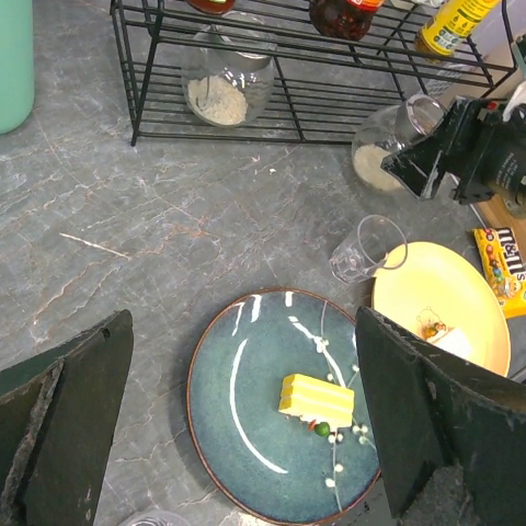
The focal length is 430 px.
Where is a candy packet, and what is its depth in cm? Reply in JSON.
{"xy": [503, 269], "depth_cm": 58.4}
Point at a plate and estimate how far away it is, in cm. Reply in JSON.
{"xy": [262, 457], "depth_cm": 38.4}
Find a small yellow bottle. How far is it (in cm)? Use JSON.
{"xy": [457, 19], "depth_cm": 43.7}
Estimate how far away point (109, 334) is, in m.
0.123
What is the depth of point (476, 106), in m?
0.367
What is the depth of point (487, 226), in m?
0.635
